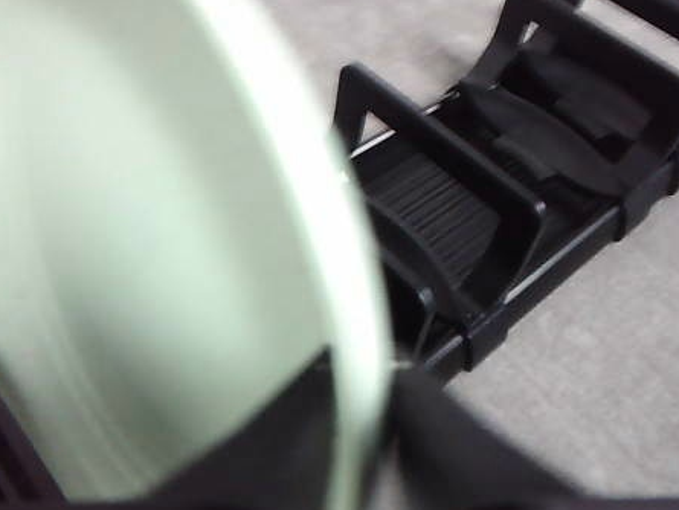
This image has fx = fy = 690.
How much more distant than the rack at pixel (550, 150) is pixel (473, 17), in centimetres? A rough figure will do.
10
Less than 11 cm between the lens and pixel (116, 344)?
No
Give me the depth of pixel (505, 133). Report lengths in centimetres. A rough figure will do.
35
closest to cam between pixel (455, 391) and pixel (629, 277)?
pixel (455, 391)
What is the depth value of pixel (469, 309), in centimetres? A rough figure will do.
27
Can you tell how far pixel (550, 413) is from the camera, in centimetres? A rough figure will do.
28
